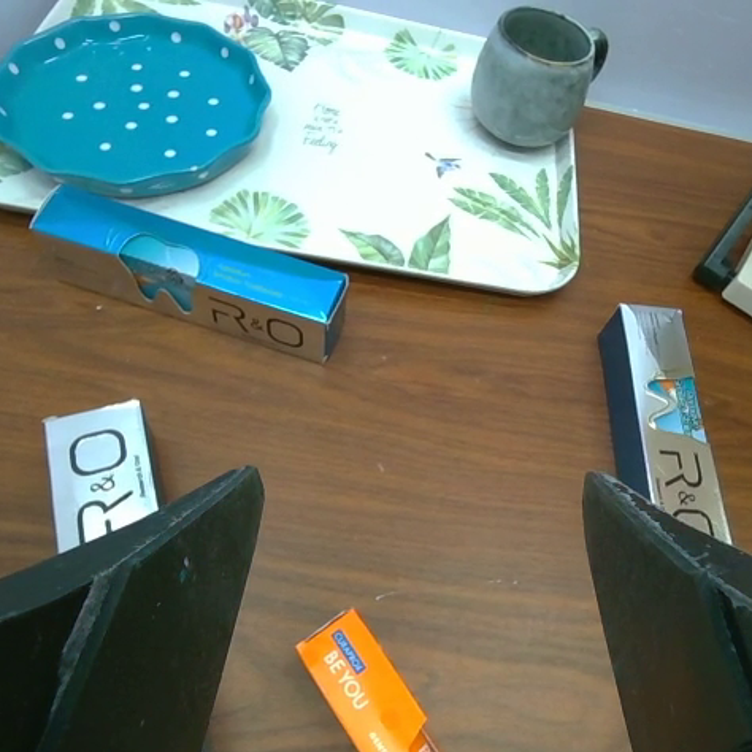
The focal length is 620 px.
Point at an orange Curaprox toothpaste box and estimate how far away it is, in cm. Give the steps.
Position in the image: (375, 706)
Opposite edges: (340, 719), (402, 680)
Apparent size = √((402 − 340)² + (719 − 680)²) = 73 px
Real size ≈ 3.2 cm
Distance from the camera = focal length × real size / apparent size = 620 × 3.2 / 73 = 27.2 cm
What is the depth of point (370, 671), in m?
0.290
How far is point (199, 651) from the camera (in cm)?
11.0
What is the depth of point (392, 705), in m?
0.285
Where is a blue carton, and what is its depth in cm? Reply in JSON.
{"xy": [132, 254], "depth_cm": 36.6}
